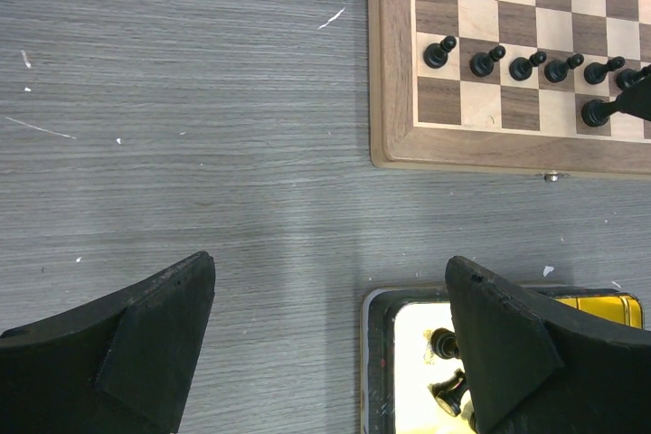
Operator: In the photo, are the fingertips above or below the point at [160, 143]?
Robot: below
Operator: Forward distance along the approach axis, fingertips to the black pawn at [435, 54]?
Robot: 15.2 centimetres
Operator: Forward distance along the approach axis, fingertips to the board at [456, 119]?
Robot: 13.0 centimetres
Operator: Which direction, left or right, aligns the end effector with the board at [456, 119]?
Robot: right
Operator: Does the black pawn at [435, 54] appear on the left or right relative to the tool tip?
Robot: right
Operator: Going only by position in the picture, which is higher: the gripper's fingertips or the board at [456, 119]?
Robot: the board at [456, 119]
